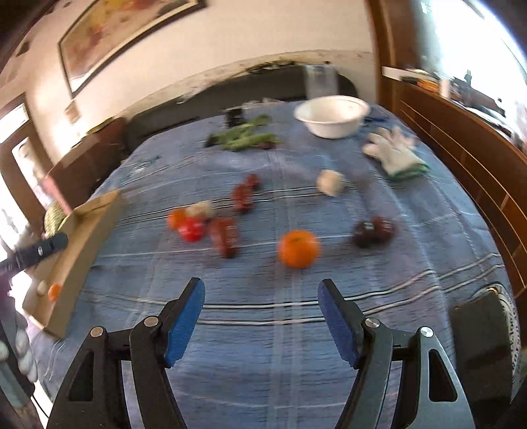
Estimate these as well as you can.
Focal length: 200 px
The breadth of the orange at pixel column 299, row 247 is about 3.8 cm.
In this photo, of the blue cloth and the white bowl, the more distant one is the white bowl.
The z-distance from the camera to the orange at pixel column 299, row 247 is 17.1 cm.
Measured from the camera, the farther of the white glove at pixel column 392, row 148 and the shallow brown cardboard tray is the shallow brown cardboard tray.
